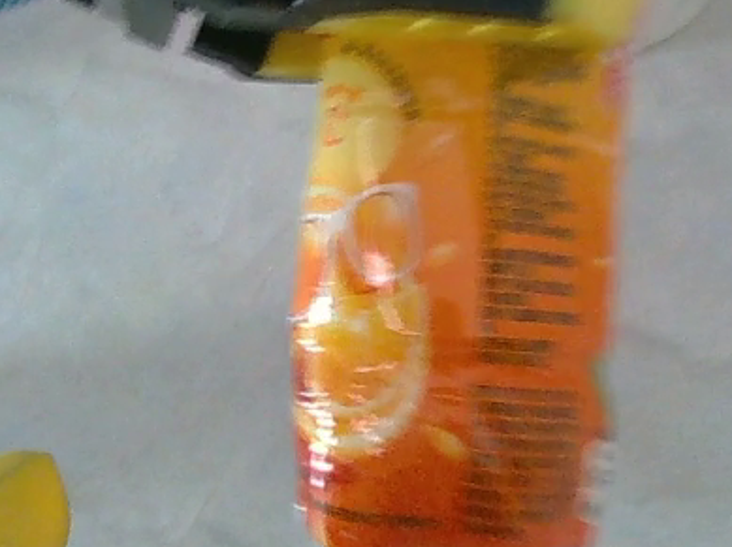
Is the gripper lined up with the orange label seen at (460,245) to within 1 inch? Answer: yes
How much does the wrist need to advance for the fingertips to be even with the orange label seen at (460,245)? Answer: 0.044 meters
